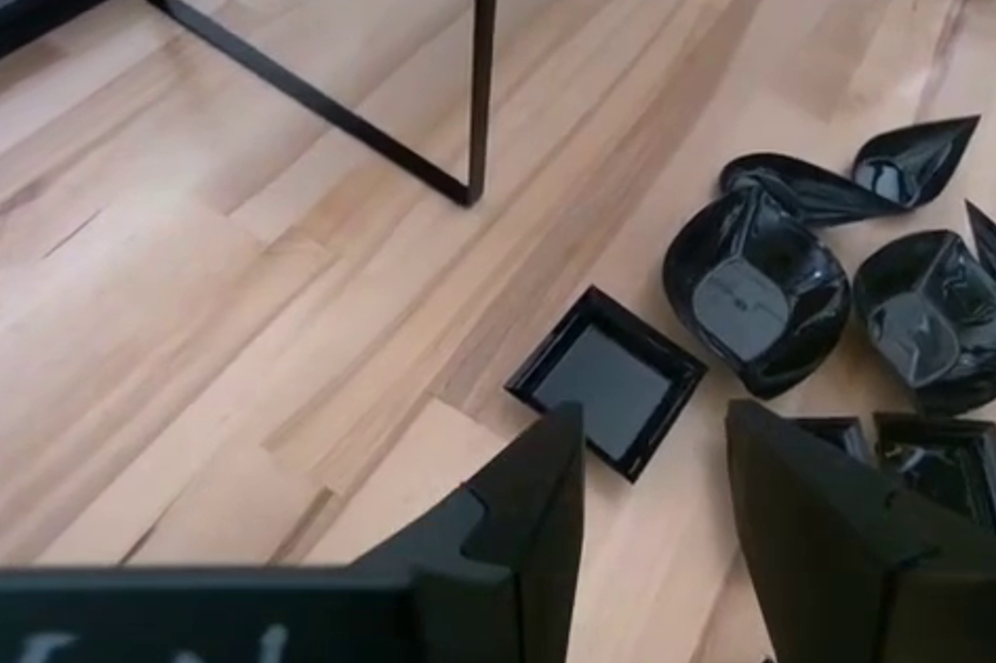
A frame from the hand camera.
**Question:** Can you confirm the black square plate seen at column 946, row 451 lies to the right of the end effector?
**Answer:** yes

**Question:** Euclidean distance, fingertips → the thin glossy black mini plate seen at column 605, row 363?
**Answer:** The gap is 7.0 in.

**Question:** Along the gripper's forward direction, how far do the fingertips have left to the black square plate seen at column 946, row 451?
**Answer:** Approx. 6.5 in.

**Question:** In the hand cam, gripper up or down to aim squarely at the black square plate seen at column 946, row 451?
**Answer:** Down in the wrist-cam view.

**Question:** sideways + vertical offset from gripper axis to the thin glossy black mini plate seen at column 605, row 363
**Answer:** You'd move 0.3 in left and 2.4 in down.

